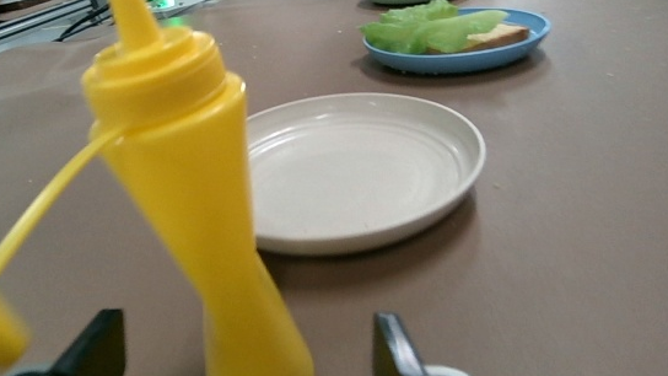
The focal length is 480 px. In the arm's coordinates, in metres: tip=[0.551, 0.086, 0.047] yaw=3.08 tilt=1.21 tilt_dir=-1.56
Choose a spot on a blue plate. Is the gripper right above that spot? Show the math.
Blue plate: pixel (470, 62)
Where the gripper would land: (252, 326)
Gap right in the picture ≈ 0.188 m
Gap up in the picture ≈ 0.323 m
Picture right, in the arm's axes = (cos(yaw), sin(yaw)) = (cos(3.08), sin(3.08)) = (-0.998, 0.062)
Picture up, in the arm's axes = (-sin(yaw), cos(yaw)) = (-0.062, -0.998)
Move = gap right · picture right + gap up · picture up = 0.188 · (-0.998, 0.062) + 0.323 · (-0.062, -0.998) = (-0.208, -0.311) m
Goal = tip + move = (0.551, 0.086) + (-0.208, -0.311) = (0.343, -0.225) m
Length of the move = √((-0.208)² + (-0.311)²) = 0.374 m
Lined up (within 0.02 m)? 0.374 ≥ 0.02, so no
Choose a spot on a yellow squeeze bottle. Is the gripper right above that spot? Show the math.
Yellow squeeze bottle: pixel (160, 89)
Where the gripper would land: (252, 326)
Gap right in the picture ≈ -0.002 m
Gap up in the picture ≈ -0.013 m, ignoring height (the point only appears above the landing spot because of the viewpoint)
Picture right, in the arm's axes = (cos(yaw), sin(yaw)) = (cos(3.08), sin(3.08)) = (-0.998, 0.062)
Picture up, in the arm's axes = (-sin(yaw), cos(yaw)) = (-0.062, -0.998)
Move = gap right · picture right + gap up · picture up = -0.002 · (-0.998, 0.062) + (-0.013) · (-0.062, -0.998) = (0.003, 0.013) m
Goal = tip + move = (0.551, 0.086) + (0.003, 0.013) = (0.554, 0.099) m
Length of the move = √(0.003² + 0.013²) = 0.013 m
Lined up (within 0.02 m)? 0.013 < 0.02, so yes
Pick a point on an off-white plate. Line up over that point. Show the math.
Off-white plate: pixel (356, 172)
Where the gripper would land: (252, 326)
Gap right in the picture ≈ 0.055 m
Gap up in the picture ≈ 0.166 m
Picture right, in the arm's axes = (cos(yaw), sin(yaw)) = (cos(3.08), sin(3.08)) = (-0.998, 0.062)
Picture up, in the arm's axes = (-sin(yaw), cos(yaw)) = (-0.062, -0.998)
Move = gap right · picture right + gap up · picture up = 0.055 · (-0.998, 0.062) + 0.166 · (-0.062, -0.998) = (-0.065, -0.162) m
Goal = tip + move = (0.551, 0.086) + (-0.065, -0.162) = (0.486, -0.076) m
Length of the move = √((-0.065)² + (-0.162)²) = 0.175 m
Lined up to begin with (within 0.02 m)? 0.175 ≥ 0.02, so no
